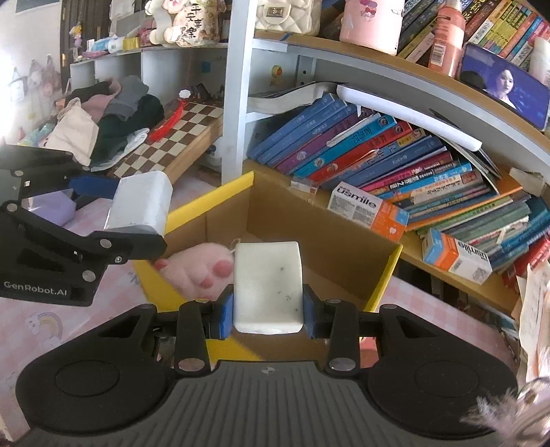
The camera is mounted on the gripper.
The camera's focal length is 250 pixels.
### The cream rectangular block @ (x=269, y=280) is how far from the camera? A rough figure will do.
Depth: 0.14 m.

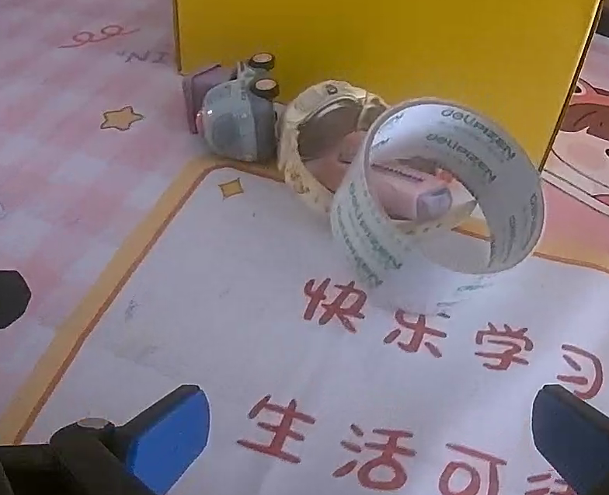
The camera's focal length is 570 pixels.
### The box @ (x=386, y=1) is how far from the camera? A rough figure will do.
Depth: 0.27 m.

